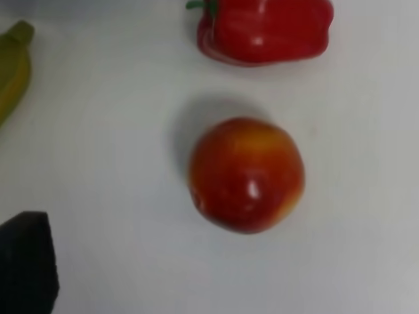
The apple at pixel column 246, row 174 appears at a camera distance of 31.9 cm.
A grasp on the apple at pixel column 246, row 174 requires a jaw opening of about 7.4 cm.
